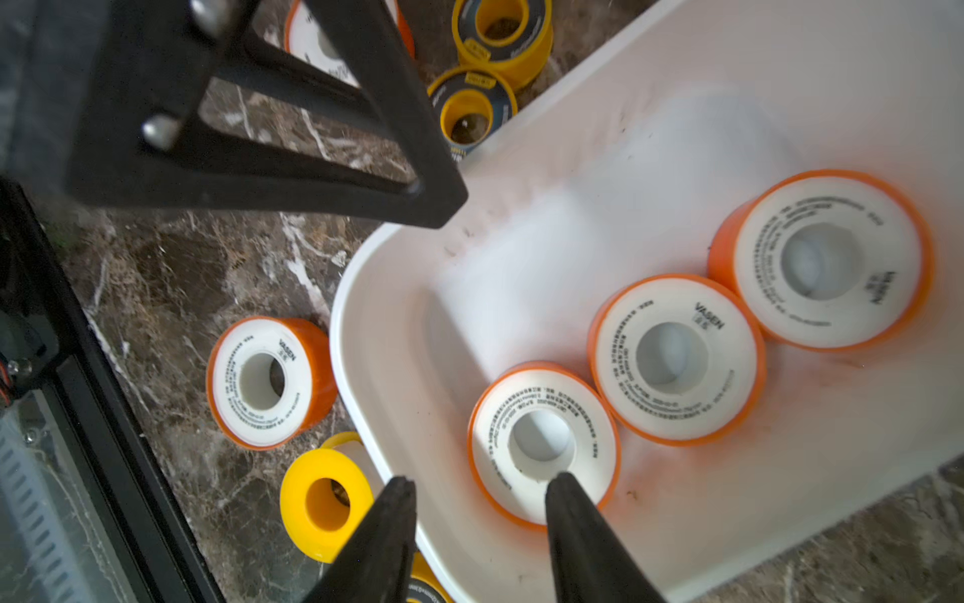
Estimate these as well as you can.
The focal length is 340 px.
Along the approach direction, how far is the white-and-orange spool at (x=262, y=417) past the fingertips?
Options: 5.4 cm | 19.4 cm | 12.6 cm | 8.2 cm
8.2 cm
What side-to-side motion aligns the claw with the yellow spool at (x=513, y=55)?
right by 1.6 cm
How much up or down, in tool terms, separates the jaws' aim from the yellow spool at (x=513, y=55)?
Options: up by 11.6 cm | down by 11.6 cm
up by 11.6 cm
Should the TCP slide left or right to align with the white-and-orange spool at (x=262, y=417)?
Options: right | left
left
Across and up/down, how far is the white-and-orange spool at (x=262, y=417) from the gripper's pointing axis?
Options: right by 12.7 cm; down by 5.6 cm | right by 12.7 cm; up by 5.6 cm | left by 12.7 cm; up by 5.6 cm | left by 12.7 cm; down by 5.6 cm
left by 12.7 cm; down by 5.6 cm
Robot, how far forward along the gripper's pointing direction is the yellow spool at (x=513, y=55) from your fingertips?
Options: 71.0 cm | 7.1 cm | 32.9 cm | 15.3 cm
15.3 cm
